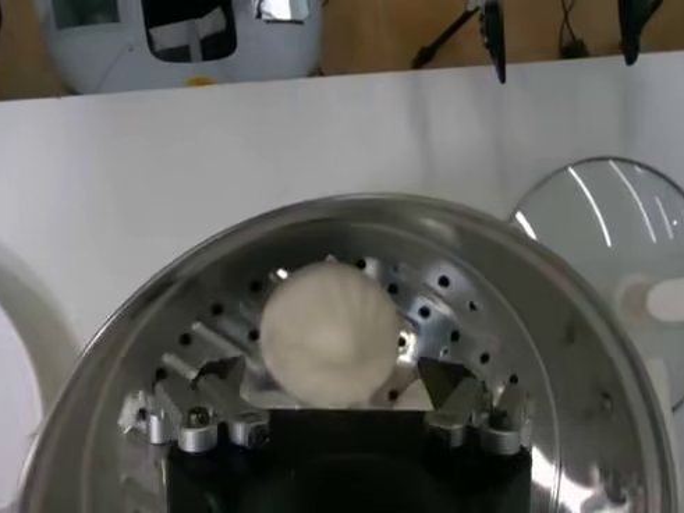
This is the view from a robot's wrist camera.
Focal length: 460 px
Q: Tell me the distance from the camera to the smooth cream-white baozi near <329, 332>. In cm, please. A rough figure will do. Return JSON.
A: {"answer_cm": 22}
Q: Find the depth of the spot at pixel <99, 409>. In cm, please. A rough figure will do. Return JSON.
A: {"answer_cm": 22}
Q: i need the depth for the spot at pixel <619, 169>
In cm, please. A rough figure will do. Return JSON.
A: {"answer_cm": 51}
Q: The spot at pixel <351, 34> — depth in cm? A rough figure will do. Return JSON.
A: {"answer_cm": 122}
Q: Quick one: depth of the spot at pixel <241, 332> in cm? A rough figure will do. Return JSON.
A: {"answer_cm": 25}
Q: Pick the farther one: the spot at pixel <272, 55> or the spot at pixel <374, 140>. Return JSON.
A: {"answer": "spot at pixel <272, 55>"}
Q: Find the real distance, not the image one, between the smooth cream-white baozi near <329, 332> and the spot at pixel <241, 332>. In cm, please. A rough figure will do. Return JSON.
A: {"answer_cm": 6}
